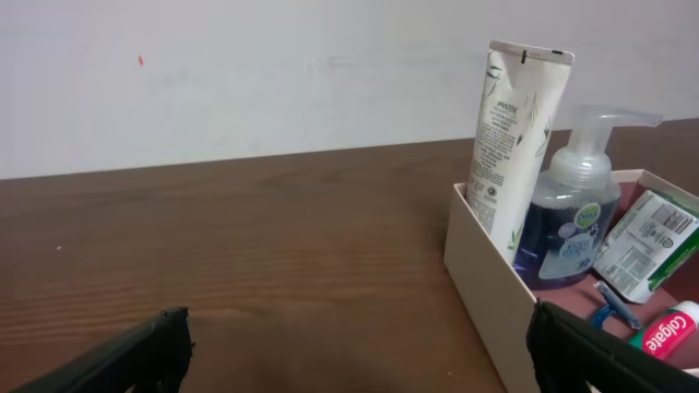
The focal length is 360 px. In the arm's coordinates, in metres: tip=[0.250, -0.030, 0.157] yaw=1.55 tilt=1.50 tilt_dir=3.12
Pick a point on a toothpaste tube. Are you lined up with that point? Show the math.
Toothpaste tube: pixel (671, 329)
Spot straight below the gripper: below the picture
Error right in the picture ≈ 0.240 m
Error up in the picture ≈ 0.112 m
Picture right, in the arm's axes = (cos(yaw), sin(yaw)) = (cos(1.55), sin(1.55)) = (0.021, 1.000)
Picture up, in the arm's axes = (-sin(yaw), cos(yaw)) = (-1.000, 0.021)
Move = error right × picture right + error up × picture up = 0.240 × (0.021, 1.000) + 0.112 × (-1.000, 0.021) = (-0.107, 0.242) m
Target = tip + move = (0.250, -0.030) + (-0.107, 0.242) = (0.143, 0.212) m
Distance to move = √((-0.107)² + 0.242²) = 0.265 m
Lined up (within 0.02 m)? 0.265 ≥ 0.02, so no
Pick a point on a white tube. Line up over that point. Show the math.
White tube: pixel (528, 71)
Spot straight below the gripper: below the picture
Error right in the picture ≈ 0.117 m
Error up in the picture ≈ 0.178 m
Picture right, in the arm's axes = (cos(yaw), sin(yaw)) = (cos(1.55), sin(1.55)) = (0.021, 1.000)
Picture up, in the arm's axes = (-sin(yaw), cos(yaw)) = (-1.000, 0.021)
Move = error right × picture right + error up × picture up = 0.117 × (0.021, 1.000) + 0.178 × (-1.000, 0.021) = (-0.176, 0.121) m
Target = tip + move = (0.250, -0.030) + (-0.176, 0.121) = (0.074, 0.091) m
Distance to move = √((-0.176)² + 0.121²) = 0.214 m
Lined up before moving (within 0.02 m)? 0.214 ≥ 0.02, so no
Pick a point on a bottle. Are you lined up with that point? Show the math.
Bottle: pixel (573, 205)
Spot straight below the gripper: below the picture
Error right in the picture ≈ 0.175 m
Error up in the picture ≈ 0.172 m
Picture right, in the arm's axes = (cos(yaw), sin(yaw)) = (cos(1.55), sin(1.55)) = (0.021, 1.000)
Picture up, in the arm's axes = (-sin(yaw), cos(yaw)) = (-1.000, 0.021)
Move = error right × picture right + error up × picture up = 0.175 × (0.021, 1.000) + 0.172 × (-1.000, 0.021) = (-0.168, 0.179) m
Target = tip + move = (0.250, -0.030) + (-0.168, 0.179) = (0.082, 0.149) m
Distance to move = √((-0.168)² + 0.179²) = 0.245 m
Lined up (within 0.02 m)? 0.245 ≥ 0.02, so no
